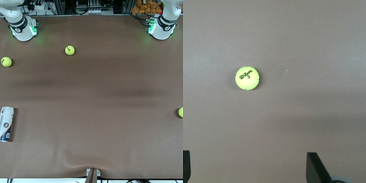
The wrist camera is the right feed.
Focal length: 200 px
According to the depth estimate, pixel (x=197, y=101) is 0.60 m from the camera.
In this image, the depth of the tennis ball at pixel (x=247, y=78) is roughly 0.55 m.
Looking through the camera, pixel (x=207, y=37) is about 0.59 m away.
